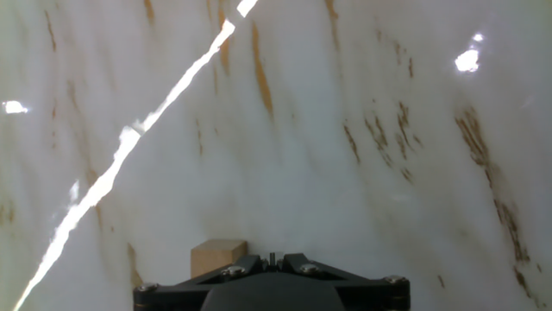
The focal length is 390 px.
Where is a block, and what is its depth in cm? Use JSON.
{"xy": [217, 253], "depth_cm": 25.6}
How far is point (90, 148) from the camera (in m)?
0.321
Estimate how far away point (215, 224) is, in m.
0.292
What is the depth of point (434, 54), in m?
0.262
